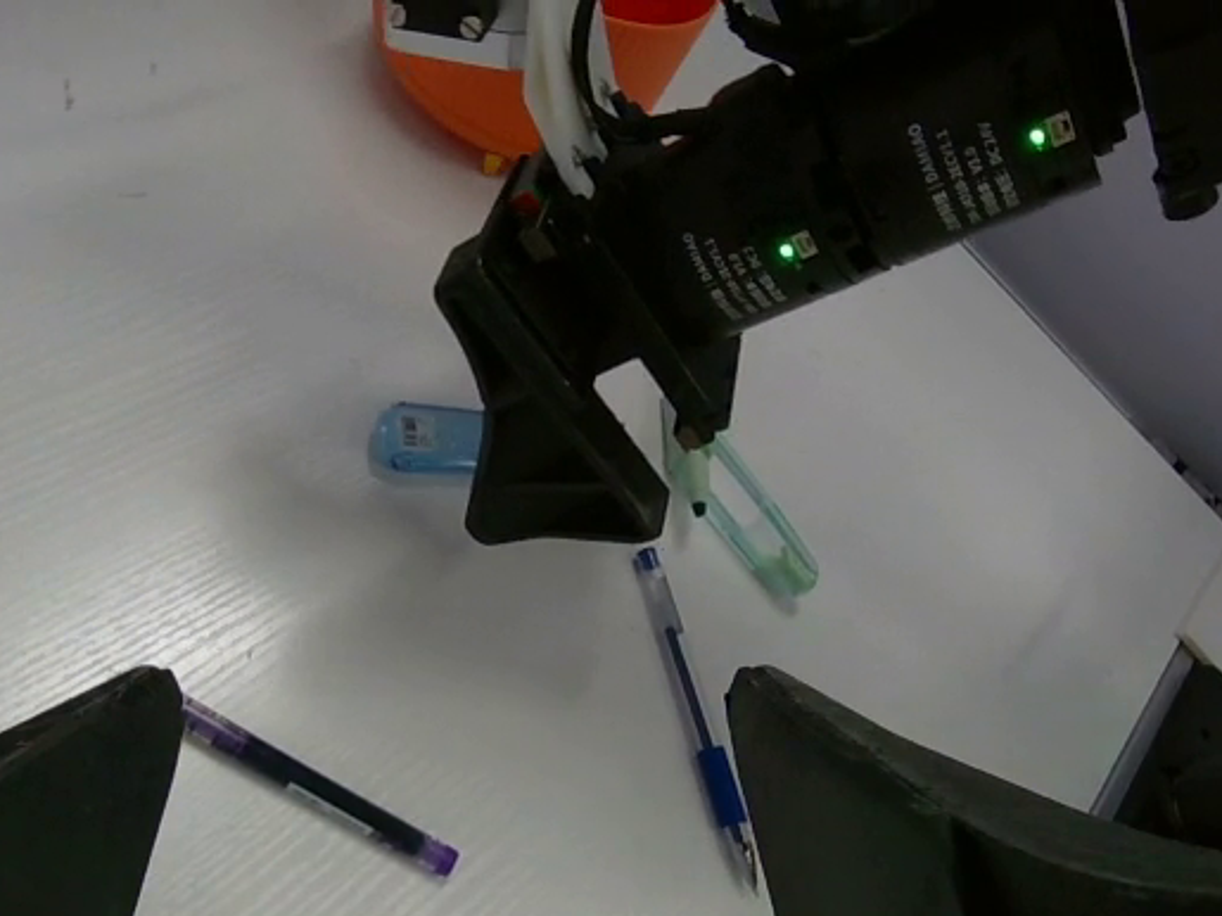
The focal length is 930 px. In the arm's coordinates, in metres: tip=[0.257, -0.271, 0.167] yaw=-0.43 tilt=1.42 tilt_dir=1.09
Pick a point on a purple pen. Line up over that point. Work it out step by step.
Purple pen: pixel (209, 729)
Going straight down, the gripper lands at: (286, 882)
Error right in the image ≈ -0.029 m
Error up in the image ≈ 0.042 m
Image right, in the arm's axes = (cos(yaw), sin(yaw)) = (cos(-0.43), sin(-0.43)) = (0.909, -0.417)
Image up, in the arm's axes = (-sin(yaw), cos(yaw)) = (0.417, 0.909)
Move = error right × image right + error up × image up = -0.029 × (0.909, -0.417) + 0.042 × (0.417, 0.909) = (-0.009, 0.050) m
New position = tip + move = (0.257, -0.271) + (-0.009, 0.050) = (0.248, -0.221) m
Distance to move = √((-0.009)² + 0.050²) = 0.051 m
Already lined up (within 0.02 m)? 0.051 ≥ 0.02, so no
